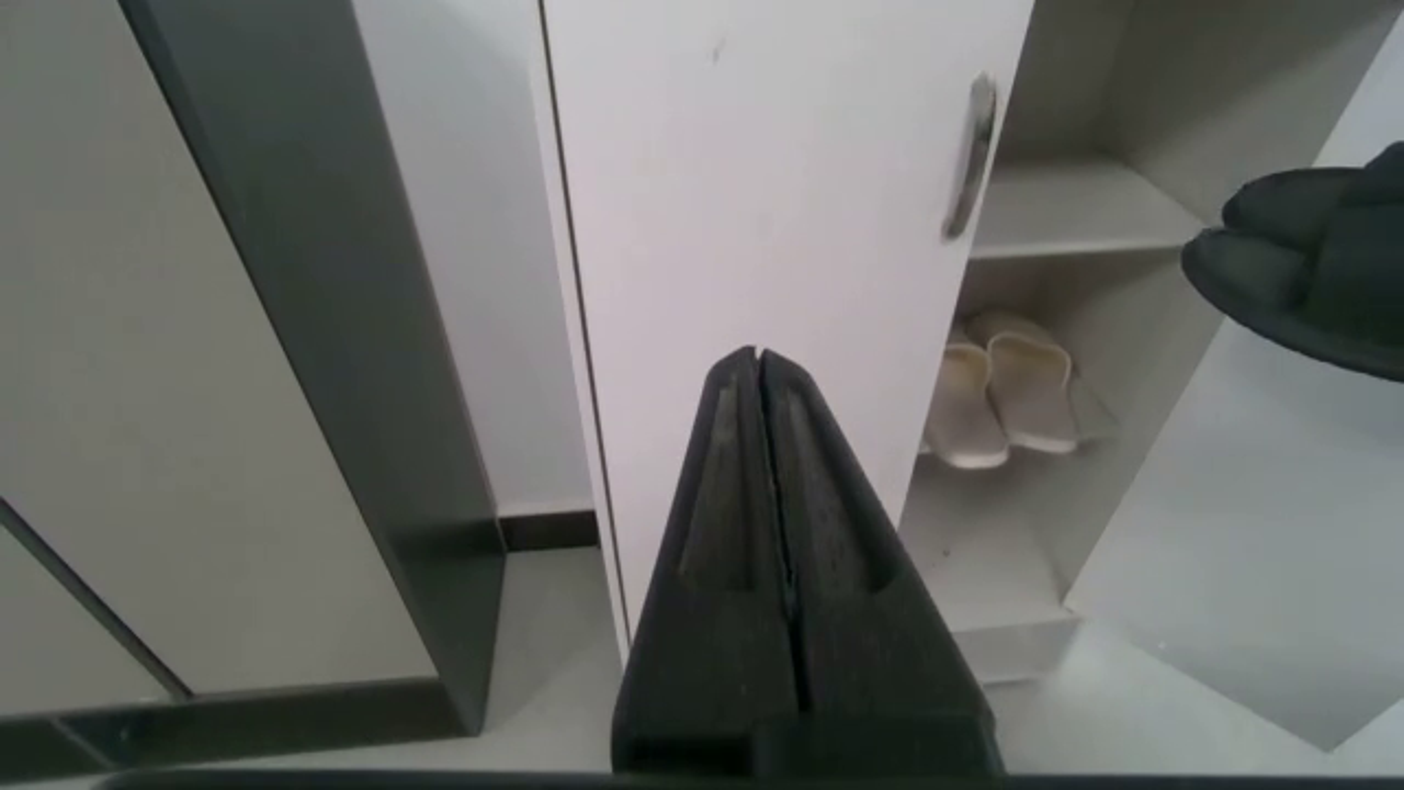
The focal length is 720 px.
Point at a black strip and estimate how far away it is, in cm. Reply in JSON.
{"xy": [178, 687], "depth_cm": 63.9}
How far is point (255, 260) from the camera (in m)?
0.388
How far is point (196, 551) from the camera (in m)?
0.528
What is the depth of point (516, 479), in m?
0.869
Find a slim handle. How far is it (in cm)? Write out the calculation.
Location: (981, 88)
Edges: (958, 235), (989, 78)
Size in pixels = √((989 - 958)² + (235 - 78)²) = 160 px
True size ≈ 8.3 cm
Distance = focal length · true size / size in pixels = 720 · 8.3 / 160 = 37.4 cm
